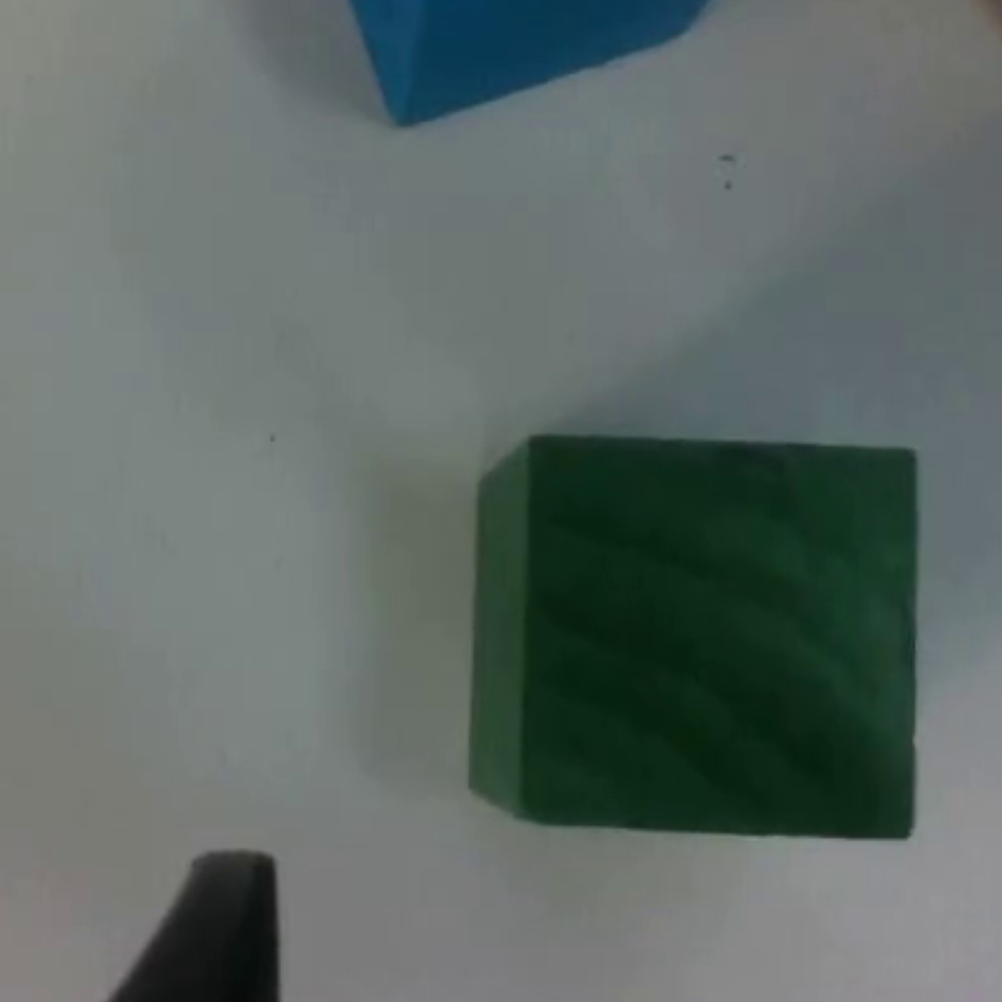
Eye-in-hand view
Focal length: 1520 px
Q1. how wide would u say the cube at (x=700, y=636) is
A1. 6.3 centimeters

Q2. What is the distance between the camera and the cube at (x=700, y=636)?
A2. 19.2 centimeters

